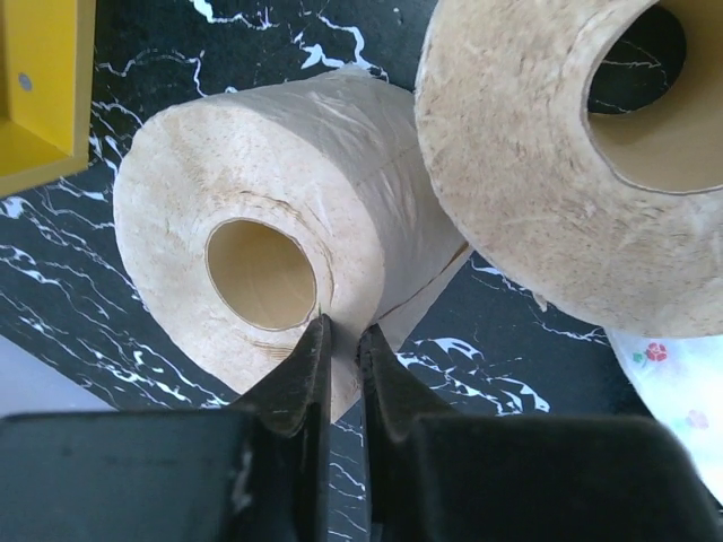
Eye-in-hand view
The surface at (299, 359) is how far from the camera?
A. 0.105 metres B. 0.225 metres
A
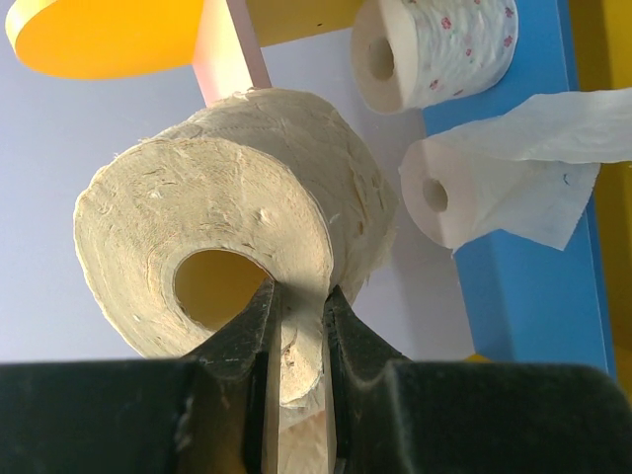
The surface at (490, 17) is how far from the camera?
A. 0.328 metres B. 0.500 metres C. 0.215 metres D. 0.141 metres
A
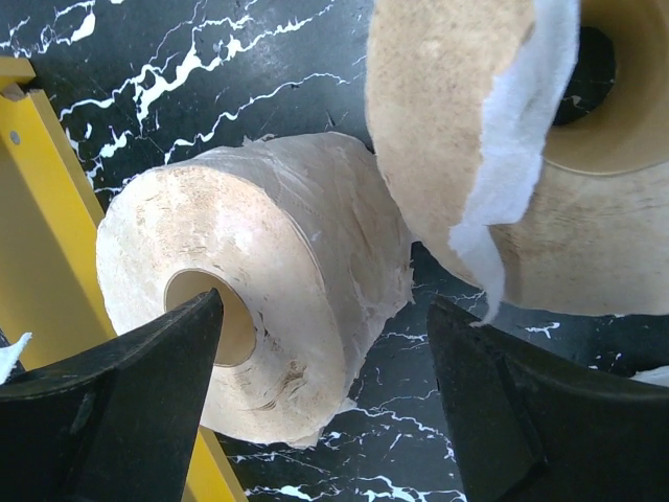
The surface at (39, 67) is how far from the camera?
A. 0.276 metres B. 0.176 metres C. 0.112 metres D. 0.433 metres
A
